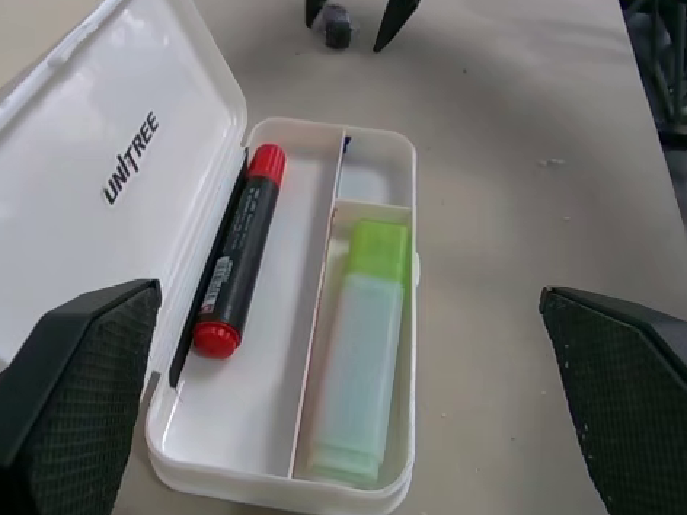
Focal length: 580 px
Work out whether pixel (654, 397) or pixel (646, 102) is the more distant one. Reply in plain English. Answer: The farther one is pixel (646, 102).
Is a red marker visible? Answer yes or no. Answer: yes
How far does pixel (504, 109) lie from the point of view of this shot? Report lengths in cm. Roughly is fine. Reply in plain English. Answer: It's about 35 cm away.
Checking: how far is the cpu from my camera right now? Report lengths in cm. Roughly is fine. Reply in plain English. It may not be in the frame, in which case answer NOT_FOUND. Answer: NOT_FOUND
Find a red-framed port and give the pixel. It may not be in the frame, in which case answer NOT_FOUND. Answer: NOT_FOUND
